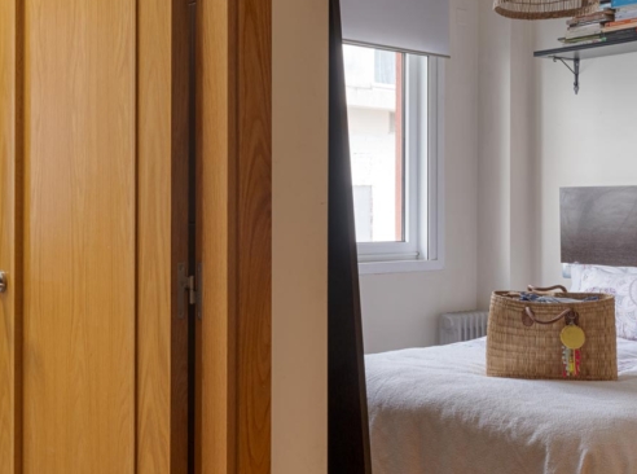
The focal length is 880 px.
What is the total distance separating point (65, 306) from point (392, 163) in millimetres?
3369

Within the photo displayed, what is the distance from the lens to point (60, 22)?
6.60ft

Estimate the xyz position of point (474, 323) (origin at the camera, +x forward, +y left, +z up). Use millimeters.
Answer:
(5266, -918, -506)

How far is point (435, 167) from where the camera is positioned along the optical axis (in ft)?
17.1

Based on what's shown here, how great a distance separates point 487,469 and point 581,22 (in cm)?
276

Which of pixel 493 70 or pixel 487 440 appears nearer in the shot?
pixel 487 440

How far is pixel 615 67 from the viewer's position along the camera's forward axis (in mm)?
4779

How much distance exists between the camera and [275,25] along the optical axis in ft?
5.31

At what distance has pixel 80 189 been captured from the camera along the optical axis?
1.93 meters

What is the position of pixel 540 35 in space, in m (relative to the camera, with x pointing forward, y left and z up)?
(5.12, -1.28, 1.16)

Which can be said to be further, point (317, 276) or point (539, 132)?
point (539, 132)

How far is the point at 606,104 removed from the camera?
482 cm

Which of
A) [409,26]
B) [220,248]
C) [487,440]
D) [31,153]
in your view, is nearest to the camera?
[220,248]

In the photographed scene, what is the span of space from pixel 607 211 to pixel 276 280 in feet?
11.6

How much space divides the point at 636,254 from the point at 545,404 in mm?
2163

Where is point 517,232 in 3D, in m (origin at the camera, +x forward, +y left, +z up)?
(5.18, -1.15, 0.03)

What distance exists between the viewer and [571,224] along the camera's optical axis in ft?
16.3

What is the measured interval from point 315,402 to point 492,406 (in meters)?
1.25

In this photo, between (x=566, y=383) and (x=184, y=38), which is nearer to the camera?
(x=184, y=38)

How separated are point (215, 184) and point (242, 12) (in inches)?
12.2

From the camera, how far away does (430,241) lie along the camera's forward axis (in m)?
5.21

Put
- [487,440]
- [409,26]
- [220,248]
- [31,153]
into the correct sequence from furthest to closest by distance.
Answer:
[409,26] → [487,440] → [31,153] → [220,248]

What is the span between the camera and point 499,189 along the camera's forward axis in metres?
5.25
